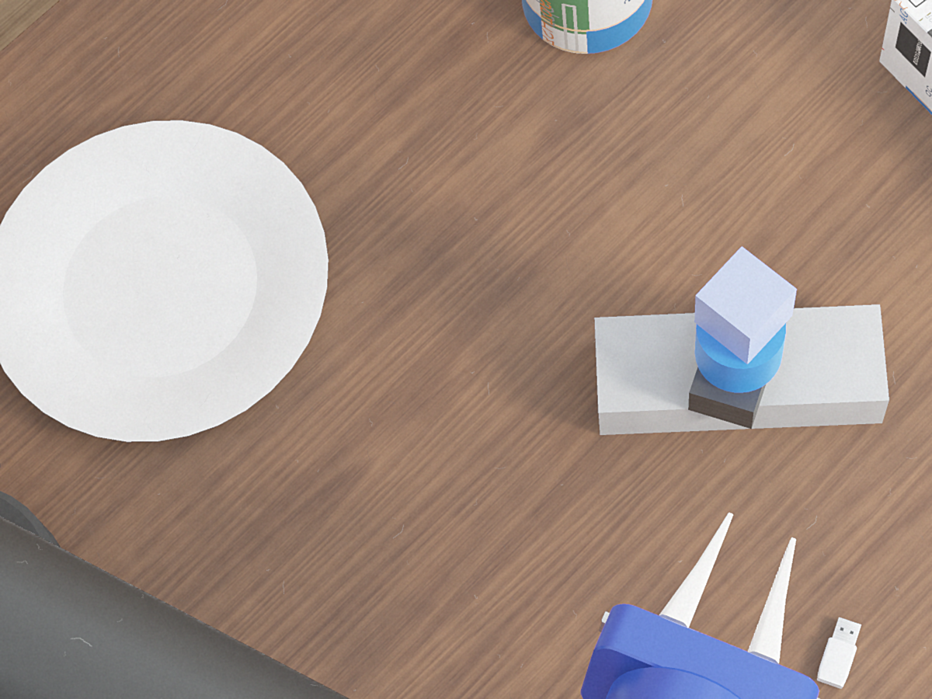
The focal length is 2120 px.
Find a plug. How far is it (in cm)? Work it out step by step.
Position in the image: (839, 653)
Edges: (829, 684), (849, 621)
Apparent size = √((849 − 829)² + (684 − 621)²) = 66 px
Actual size ≈ 3.5 cm
Distance = focal length × actual size ÷ apparent size = 2120 × 3.5 ÷ 66 = 112.4 cm
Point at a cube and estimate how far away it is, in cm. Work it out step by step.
Position in the image: (744, 305)
Edges: (717, 339), (771, 270)
Apparent size = √((771 − 717)² + (339 − 270)²) = 88 px
Actual size ≈ 4.5 cm
Distance = focal length × actual size ÷ apparent size = 2120 × 4.5 ÷ 88 = 108.4 cm
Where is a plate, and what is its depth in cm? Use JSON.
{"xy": [158, 280], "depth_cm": 120.4}
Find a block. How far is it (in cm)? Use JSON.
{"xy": [800, 393], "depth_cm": 111.5}
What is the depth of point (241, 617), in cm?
113.2
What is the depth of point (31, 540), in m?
0.89
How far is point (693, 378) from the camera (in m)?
1.09
